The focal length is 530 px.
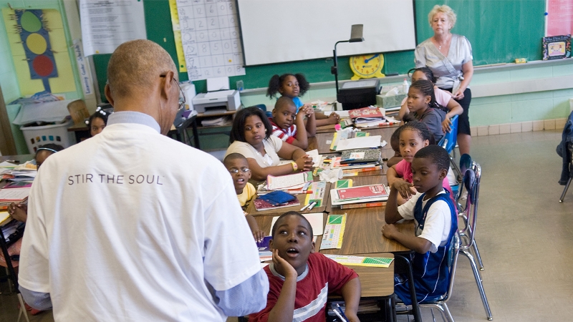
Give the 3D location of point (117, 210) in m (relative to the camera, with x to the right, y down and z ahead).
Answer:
(-0.35, 0.10, 1.10)

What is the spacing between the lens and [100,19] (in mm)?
6102

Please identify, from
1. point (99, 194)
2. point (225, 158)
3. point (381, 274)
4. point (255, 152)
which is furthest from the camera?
point (255, 152)

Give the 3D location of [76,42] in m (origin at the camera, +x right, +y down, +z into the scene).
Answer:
(-2.44, -1.38, 6.20)

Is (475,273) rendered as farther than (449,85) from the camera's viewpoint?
No

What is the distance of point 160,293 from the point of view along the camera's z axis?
3.67 ft

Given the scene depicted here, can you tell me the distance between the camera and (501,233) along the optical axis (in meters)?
3.78

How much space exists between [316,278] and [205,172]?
0.96 m

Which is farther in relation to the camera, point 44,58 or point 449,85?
point 44,58

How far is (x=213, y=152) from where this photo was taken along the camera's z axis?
6.31 meters

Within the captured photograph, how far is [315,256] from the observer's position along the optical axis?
6.54 feet

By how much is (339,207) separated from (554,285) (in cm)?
139

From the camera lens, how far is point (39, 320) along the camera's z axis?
10.9 feet

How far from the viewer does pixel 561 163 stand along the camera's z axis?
498 centimetres

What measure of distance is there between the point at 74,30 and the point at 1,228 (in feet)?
12.2

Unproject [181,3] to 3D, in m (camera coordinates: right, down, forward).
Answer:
(-1.20, -1.79, 6.07)

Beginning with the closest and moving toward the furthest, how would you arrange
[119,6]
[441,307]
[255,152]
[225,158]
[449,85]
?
1. [441,307]
2. [225,158]
3. [255,152]
4. [449,85]
5. [119,6]

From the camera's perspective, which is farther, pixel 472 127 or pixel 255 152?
pixel 472 127

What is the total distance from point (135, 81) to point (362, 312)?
139 cm

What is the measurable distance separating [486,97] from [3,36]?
5.54 m

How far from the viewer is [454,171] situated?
4.62 metres

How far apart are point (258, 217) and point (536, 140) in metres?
4.21

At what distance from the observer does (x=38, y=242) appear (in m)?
1.18
